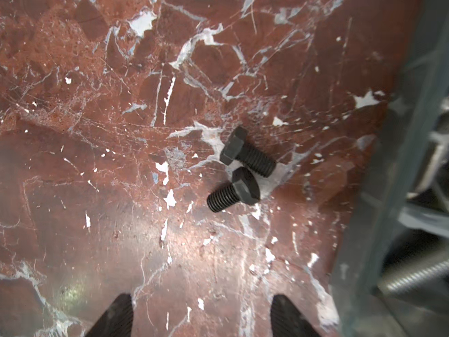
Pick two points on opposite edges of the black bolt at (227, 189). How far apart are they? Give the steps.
True size ≈ 3.2 cm
Edges: (211, 193), (257, 183)
Apparent size = √((257 - 211)² + (193 - 183)²) = 47 px
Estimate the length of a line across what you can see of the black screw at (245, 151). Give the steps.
True size ≈ 3.4 cm
Edges: (227, 141), (274, 169)
Apparent size = √((274 - 227)² + (169 - 141)²) = 55 px
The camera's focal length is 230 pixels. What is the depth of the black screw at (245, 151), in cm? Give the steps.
Distance = focal length × true size / apparent size = 230 × 3.4 / 55 = 14.2 cm
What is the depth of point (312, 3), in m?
0.138
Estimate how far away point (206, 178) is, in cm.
17.0
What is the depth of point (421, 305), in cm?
14.1
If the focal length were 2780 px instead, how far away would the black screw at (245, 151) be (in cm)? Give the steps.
Distance = focal length × true size / apparent size = 2780 × 3.4 / 55 = 171.9 cm
